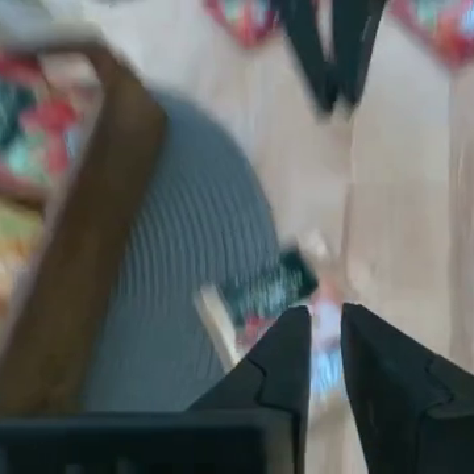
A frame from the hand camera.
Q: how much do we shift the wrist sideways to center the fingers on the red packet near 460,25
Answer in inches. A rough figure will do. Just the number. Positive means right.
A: 3
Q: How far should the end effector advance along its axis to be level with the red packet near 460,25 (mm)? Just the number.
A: 153
